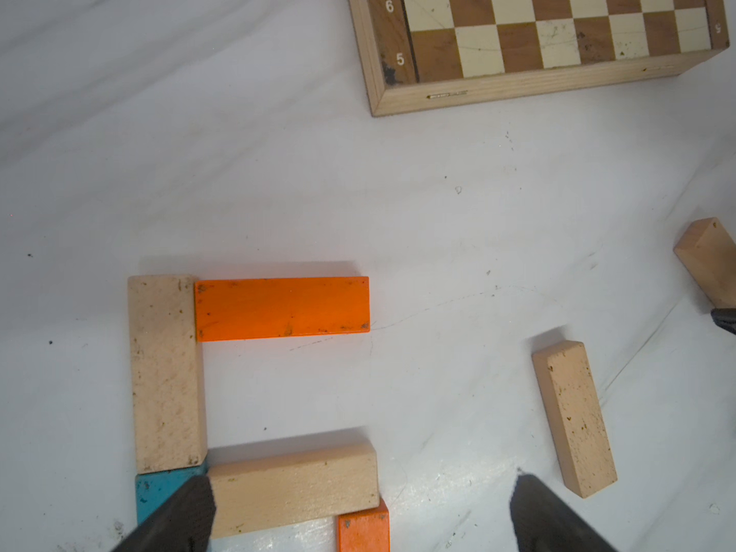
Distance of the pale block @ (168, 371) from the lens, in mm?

Maybe 169 millimetres.

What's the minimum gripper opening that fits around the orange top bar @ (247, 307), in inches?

About 1.1 inches.

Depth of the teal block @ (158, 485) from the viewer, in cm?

Somewhere near 16.7 centimetres.

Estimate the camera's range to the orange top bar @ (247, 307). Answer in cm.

Approximately 17.7 centimetres.

